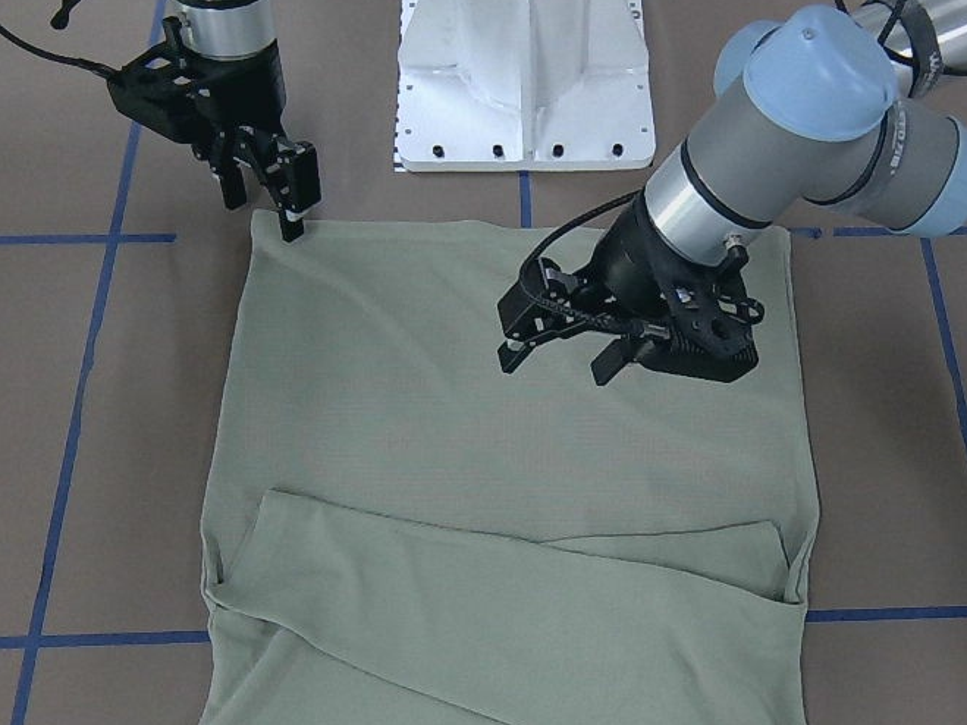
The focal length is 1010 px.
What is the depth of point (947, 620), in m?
0.85
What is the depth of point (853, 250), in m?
1.01
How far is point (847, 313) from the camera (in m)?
0.97
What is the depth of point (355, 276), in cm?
96.1
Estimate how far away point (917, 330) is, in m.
0.97
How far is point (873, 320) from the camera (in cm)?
97.4
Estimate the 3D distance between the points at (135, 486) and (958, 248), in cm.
81.2
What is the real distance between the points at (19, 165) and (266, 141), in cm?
32.6
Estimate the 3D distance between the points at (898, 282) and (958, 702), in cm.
41.9
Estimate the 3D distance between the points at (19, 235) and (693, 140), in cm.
71.3
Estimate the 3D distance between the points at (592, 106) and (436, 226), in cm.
22.0
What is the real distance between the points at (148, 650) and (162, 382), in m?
0.25
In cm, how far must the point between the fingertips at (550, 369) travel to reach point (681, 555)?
19.6
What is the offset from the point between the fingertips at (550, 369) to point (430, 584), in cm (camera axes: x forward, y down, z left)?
4.9, 17.1, 10.1
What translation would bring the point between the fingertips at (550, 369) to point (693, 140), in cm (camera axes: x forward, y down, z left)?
-17.3, -11.7, -9.4
